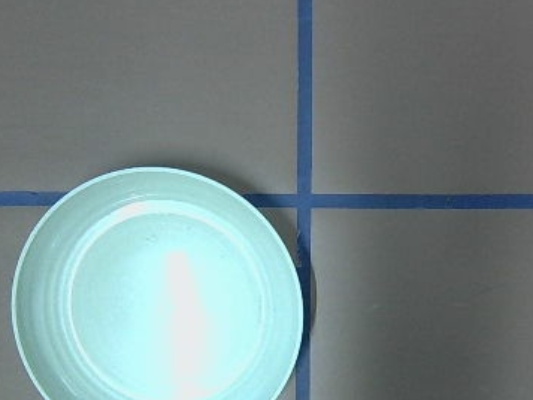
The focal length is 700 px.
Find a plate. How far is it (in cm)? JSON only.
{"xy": [157, 297], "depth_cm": 48.9}
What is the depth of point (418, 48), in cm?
46.5
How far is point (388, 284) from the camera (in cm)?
48.9
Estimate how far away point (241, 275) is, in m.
0.483
